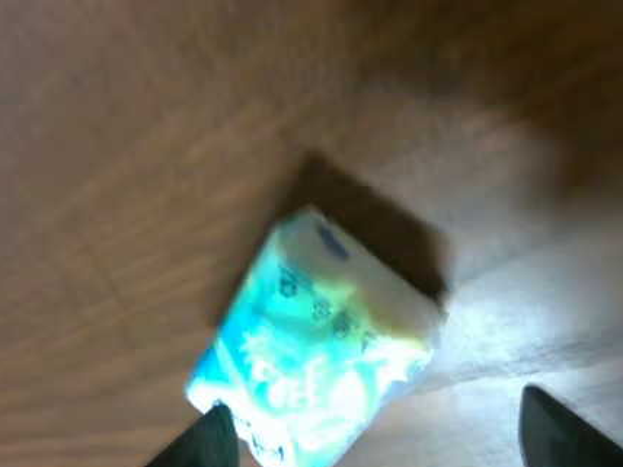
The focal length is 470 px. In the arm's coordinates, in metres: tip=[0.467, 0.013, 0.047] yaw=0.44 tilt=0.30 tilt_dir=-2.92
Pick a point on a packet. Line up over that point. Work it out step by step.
Packet: pixel (318, 349)
Spot straight below the gripper: (394, 362)
Error right in the picture ≈ -0.019 m
Error up in the picture ≈ 0.002 m
Picture right, in the arm's axes = (cos(yaw), sin(yaw)) = (cos(0.44), sin(0.44)) = (0.905, 0.426)
Picture up, in the arm's axes = (-sin(yaw), cos(yaw)) = (-0.426, 0.905)
Move = error right × picture right + error up × picture up = -0.019 × (0.905, 0.426) + 0.002 × (-0.426, 0.905) = (-0.018, -0.006) m
New position = tip + move = (0.467, 0.013) + (-0.018, -0.006) = (0.449, 0.007) m
Distance to move = √((-0.018)² + (-0.006)²) = 0.019 m
Lined up before the move (within 0.02 m)? 0.019 < 0.02, so yes
